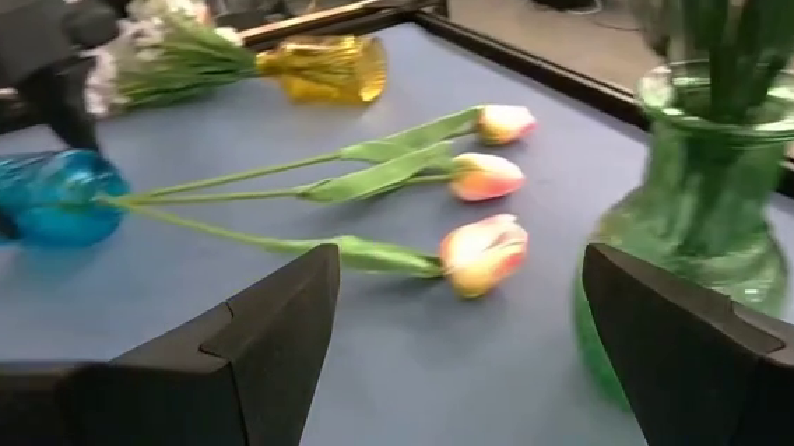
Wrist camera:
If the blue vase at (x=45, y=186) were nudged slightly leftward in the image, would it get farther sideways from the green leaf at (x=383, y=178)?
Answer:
Yes
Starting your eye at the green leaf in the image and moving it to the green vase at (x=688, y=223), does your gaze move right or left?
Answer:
Right
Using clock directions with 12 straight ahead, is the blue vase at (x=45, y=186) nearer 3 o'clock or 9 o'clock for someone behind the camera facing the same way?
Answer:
9 o'clock
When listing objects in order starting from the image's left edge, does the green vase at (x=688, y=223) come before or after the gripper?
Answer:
After
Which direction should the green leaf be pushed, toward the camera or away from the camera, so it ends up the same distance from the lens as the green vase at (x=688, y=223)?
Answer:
Toward the camera
